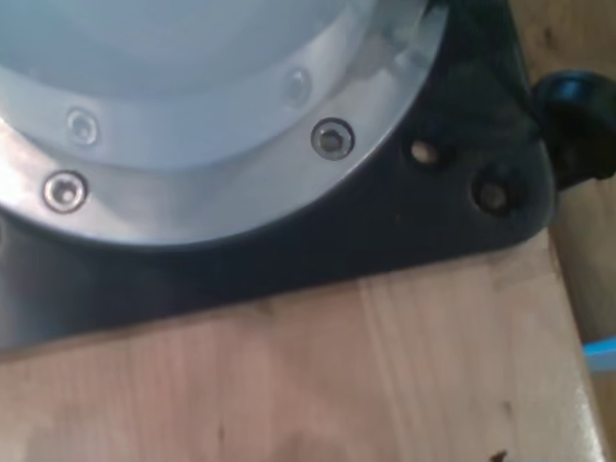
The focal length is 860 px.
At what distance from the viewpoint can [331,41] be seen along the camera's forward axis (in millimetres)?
107

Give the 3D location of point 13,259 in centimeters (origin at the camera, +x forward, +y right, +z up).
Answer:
(17.3, -6.0, -0.6)

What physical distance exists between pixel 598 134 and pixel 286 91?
3.85 inches

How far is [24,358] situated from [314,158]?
73 millimetres

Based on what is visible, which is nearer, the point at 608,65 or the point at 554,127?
the point at 554,127

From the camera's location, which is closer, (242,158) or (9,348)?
(242,158)

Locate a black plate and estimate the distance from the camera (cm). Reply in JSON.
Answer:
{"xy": [228, 264], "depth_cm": 16.8}

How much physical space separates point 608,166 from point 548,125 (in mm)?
18

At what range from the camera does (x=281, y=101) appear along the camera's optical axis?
0.386 ft

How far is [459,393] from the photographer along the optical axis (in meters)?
0.181

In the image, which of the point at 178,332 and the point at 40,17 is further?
the point at 178,332

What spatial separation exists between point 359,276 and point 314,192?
0.078ft

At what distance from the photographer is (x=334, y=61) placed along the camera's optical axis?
0.379 ft

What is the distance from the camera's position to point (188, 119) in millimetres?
115

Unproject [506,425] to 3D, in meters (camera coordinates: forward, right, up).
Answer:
(0.181, 0.041, -0.040)

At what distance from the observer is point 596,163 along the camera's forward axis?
192 mm

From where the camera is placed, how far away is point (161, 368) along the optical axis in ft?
0.580

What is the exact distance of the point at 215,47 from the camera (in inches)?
3.71
